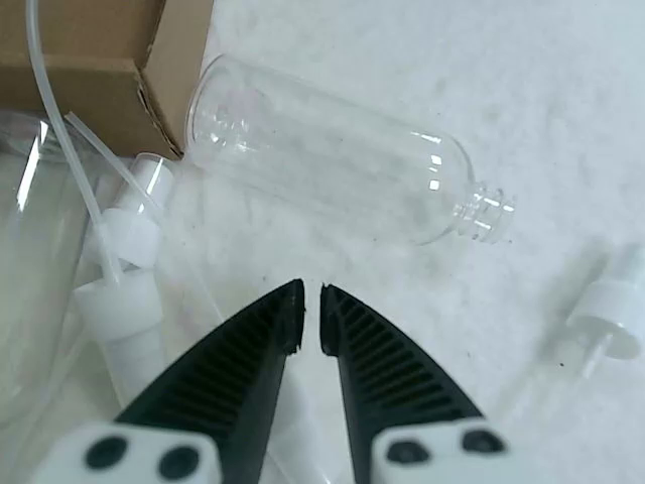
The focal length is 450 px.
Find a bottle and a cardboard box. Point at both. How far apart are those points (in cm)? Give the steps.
Bottle: at (393, 180), depth ~ 18.5 cm
Cardboard box: at (124, 59), depth ~ 14.4 cm
Gap across the image ~ 9.7 cm
Depth gap = 18.5 - 14.4 = 4.1 cm
Distance = sqrt(gap across the image**2 + depth gap**2) = sqrt(9.7**2 + 4.1**2) = 10.5 cm
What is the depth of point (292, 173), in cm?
18.4
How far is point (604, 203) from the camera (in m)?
0.188
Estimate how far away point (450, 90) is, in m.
0.202
